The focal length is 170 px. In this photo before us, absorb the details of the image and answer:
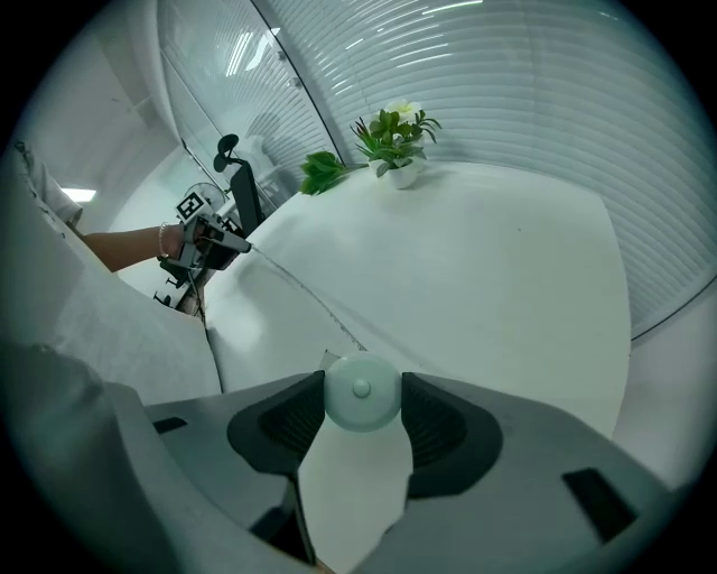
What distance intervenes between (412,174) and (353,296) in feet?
0.796

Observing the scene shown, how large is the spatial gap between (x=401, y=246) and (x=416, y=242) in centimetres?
1.9

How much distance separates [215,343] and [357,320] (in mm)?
295

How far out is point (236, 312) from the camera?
10.94 inches

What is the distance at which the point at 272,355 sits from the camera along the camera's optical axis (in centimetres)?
19.1

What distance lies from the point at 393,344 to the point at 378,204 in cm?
24.7

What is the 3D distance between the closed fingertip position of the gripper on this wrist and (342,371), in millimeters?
15

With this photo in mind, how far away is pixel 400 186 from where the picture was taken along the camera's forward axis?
276 millimetres

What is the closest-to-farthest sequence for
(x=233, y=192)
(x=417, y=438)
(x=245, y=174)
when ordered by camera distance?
(x=417, y=438) < (x=245, y=174) < (x=233, y=192)

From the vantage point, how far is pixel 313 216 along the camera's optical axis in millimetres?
363

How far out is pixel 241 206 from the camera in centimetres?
95.8

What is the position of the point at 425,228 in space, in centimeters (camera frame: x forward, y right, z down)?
(20.9, 8.5, -8.4)

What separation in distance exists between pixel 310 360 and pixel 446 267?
17.4 cm

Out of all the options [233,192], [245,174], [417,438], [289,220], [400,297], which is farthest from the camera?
[233,192]

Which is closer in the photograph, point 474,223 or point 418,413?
point 418,413

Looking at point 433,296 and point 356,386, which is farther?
point 433,296

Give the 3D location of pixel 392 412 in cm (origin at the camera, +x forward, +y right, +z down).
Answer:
(8.4, 1.8, 6.9)

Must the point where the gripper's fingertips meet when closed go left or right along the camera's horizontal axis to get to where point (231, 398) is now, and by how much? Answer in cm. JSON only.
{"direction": "left", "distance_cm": 4.4}

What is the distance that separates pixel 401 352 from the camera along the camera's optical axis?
140mm

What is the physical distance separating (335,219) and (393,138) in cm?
19.2

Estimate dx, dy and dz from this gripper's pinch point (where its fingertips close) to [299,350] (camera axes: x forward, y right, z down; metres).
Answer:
(0.075, -0.063, 0.014)

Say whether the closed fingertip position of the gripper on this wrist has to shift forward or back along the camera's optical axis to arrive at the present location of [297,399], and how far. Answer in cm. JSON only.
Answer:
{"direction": "back", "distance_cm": 4.2}

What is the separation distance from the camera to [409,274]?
0.591 ft

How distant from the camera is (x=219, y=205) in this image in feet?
8.359

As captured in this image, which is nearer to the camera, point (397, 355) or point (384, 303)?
point (397, 355)

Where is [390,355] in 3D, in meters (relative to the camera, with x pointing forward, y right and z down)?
(0.142, 0.026, 0.057)

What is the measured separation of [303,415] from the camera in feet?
0.221
